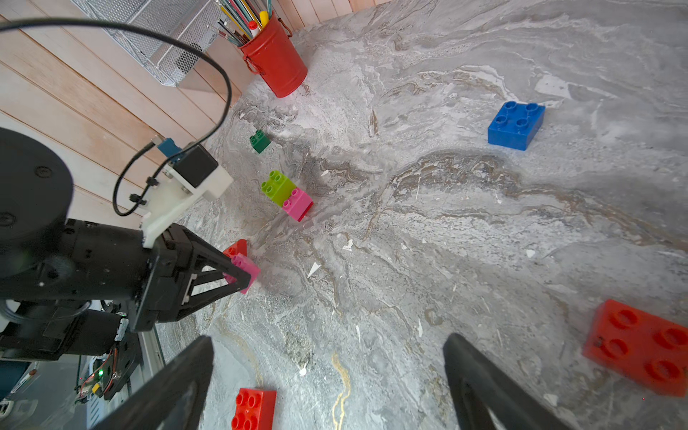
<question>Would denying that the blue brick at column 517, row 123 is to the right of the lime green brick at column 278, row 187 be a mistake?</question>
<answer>Yes.</answer>
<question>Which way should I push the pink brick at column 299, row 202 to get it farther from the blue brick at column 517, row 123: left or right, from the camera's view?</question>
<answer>Left.</answer>
